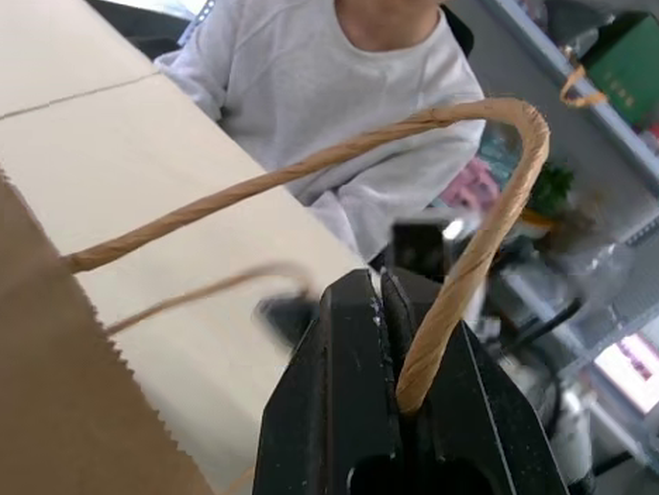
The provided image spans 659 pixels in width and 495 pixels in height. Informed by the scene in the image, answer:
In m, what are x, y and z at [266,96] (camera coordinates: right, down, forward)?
(-0.098, -0.236, 0.867)

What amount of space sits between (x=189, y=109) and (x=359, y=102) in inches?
10.10

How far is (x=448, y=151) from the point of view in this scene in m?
0.805

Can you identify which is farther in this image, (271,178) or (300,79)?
(300,79)

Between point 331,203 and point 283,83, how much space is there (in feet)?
0.653

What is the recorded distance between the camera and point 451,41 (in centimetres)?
81.4

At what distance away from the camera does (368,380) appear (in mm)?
64

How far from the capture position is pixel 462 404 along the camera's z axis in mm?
63

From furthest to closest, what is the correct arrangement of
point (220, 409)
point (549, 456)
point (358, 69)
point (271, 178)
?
point (358, 69) → point (220, 409) → point (271, 178) → point (549, 456)

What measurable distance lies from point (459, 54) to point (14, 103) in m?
0.616

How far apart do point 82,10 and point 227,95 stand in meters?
0.310

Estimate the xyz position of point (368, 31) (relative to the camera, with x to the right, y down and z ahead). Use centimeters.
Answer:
(5.4, -30.4, 78.4)

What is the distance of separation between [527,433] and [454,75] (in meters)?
0.808

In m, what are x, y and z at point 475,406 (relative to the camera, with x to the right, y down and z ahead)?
(0.016, 0.018, 0.063)

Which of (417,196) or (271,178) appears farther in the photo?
(417,196)

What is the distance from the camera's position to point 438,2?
727 mm

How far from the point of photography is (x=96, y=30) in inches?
24.56

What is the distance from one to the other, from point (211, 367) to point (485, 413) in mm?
326

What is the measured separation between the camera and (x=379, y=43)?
79.0 centimetres

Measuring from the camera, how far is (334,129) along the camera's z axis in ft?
2.702

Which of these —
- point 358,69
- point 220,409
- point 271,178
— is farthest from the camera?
point 358,69

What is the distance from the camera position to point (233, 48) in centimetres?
87.6

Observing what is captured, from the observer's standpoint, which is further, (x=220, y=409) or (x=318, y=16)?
(x=318, y=16)
